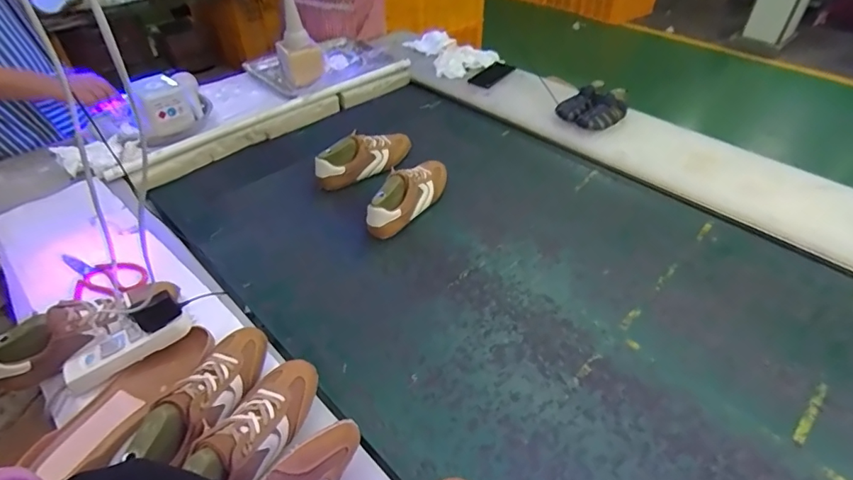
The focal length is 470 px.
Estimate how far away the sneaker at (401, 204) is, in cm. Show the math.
Opposite edges: (367, 228), (445, 166)
True span parallel to the image plane ≈ 21.4 cm
Span in the image = √((445 - 367)² + (228 - 166)²) = 100 px
Depth = focal length · true span / span in the image = 470 · 21.4 / 100 = 100.6 cm
